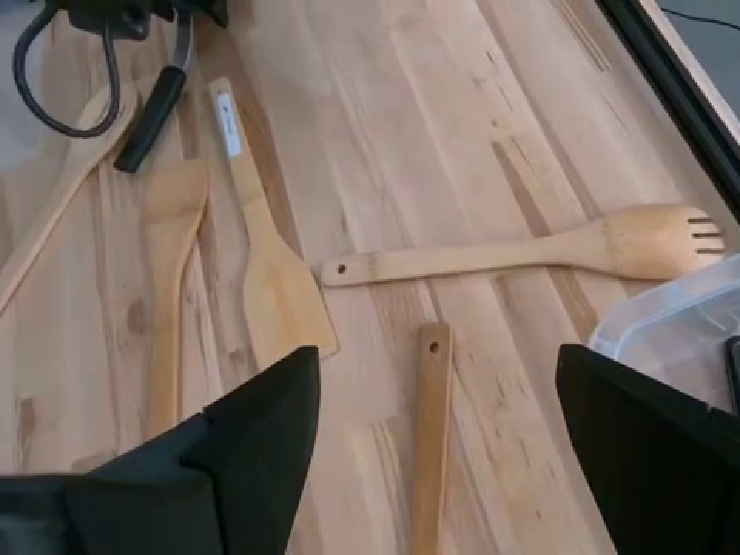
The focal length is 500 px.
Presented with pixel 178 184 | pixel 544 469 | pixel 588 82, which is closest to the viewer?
pixel 544 469

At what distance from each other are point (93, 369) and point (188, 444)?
0.42m

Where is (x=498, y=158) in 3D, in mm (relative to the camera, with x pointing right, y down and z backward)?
(108, -100, -412)

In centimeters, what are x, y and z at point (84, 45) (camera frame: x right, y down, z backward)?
(-31.9, -26.0, -57.3)

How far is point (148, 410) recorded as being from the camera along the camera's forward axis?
404mm

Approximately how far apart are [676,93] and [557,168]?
0.366 ft

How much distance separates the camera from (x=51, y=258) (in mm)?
479

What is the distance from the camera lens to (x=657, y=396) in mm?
76

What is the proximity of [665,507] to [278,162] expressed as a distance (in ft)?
1.42

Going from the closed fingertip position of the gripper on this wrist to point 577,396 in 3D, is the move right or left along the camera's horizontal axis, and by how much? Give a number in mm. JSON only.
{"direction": "right", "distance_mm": 23}

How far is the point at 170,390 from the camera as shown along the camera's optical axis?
402 mm

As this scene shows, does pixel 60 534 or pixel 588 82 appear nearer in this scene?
pixel 60 534

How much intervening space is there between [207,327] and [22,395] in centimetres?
17.1

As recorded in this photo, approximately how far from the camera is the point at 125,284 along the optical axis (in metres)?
0.45

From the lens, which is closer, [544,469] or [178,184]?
[544,469]

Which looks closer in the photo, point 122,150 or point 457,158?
point 457,158

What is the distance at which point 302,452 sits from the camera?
9.1 cm

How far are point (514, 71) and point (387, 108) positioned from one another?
11.7 centimetres

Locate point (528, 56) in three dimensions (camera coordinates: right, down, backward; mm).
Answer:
(143, -199, -440)

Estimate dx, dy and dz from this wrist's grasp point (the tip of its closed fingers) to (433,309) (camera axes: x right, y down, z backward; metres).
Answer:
(0.033, 0.006, -0.272)

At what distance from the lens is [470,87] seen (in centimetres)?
44.2

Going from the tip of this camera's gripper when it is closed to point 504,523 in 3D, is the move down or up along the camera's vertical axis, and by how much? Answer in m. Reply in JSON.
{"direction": "down", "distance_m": 0.142}

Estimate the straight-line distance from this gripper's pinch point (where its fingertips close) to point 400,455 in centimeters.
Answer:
26.4

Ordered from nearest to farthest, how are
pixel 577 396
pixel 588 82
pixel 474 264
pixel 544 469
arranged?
pixel 577 396, pixel 544 469, pixel 474 264, pixel 588 82

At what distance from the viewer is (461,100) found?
1.440ft

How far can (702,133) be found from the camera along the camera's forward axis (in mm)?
365

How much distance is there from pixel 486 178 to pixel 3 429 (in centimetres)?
45.1
